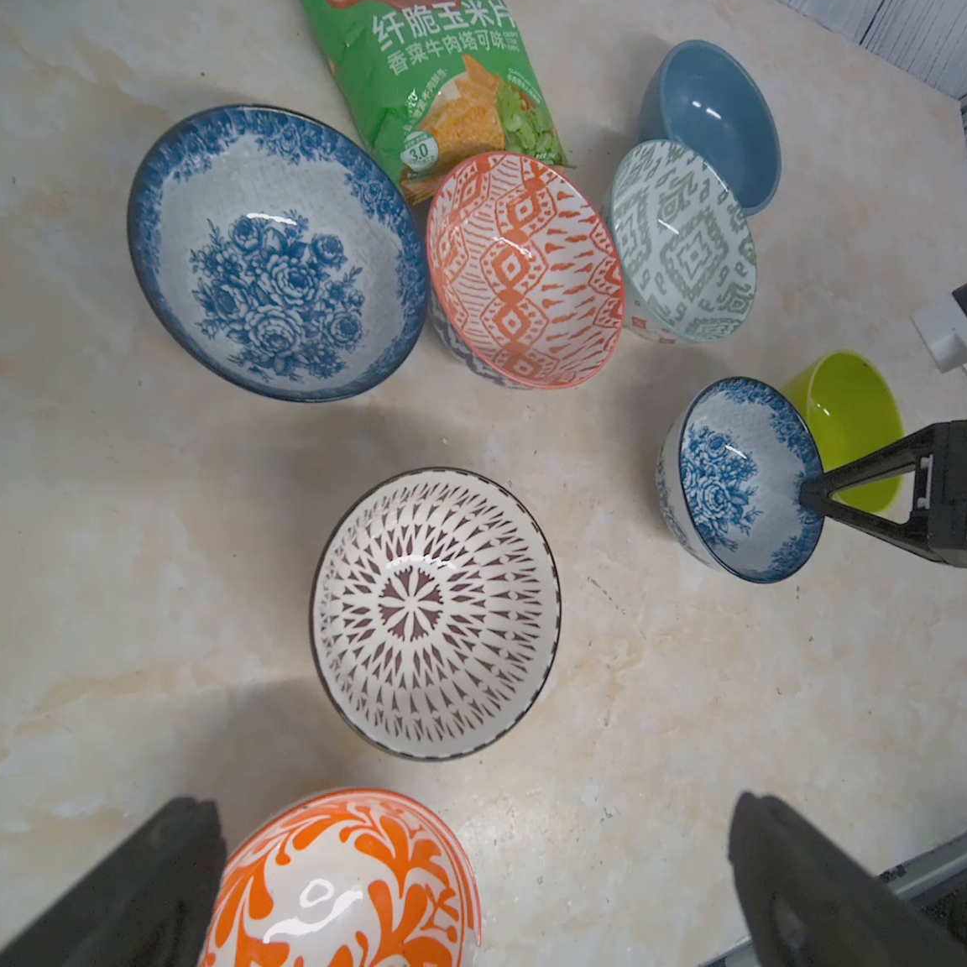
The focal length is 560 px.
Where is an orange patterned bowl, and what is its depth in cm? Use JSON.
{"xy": [525, 311], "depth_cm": 32.9}
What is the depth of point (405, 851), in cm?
24.8
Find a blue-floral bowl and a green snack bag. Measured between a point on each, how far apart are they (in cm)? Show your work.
Blue-floral bowl: at (279, 258), depth ≈ 28.1 cm
Green snack bag: at (413, 24), depth ≈ 29.2 cm
Offset across the image ≈ 13.5 cm
Depth offset = 29.2 - 28.1 = 1.1 cm
Distance = sqrt(offset across the image^2 + depth offset^2) = sqrt(13.5^2 + 1.1^2) = 13.5 cm
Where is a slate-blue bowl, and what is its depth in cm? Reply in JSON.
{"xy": [703, 104], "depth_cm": 41.6}
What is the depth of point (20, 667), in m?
0.220
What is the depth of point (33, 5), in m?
0.252
